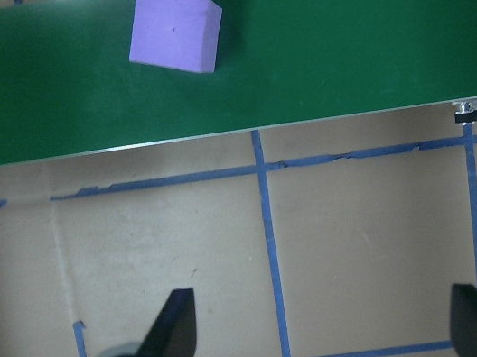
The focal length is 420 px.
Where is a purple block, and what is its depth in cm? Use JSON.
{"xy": [175, 24], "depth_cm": 33.8}
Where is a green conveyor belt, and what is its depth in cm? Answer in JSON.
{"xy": [453, 18], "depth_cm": 36.1}
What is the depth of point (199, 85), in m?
0.386
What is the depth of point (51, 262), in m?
0.504
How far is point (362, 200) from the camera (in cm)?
45.8
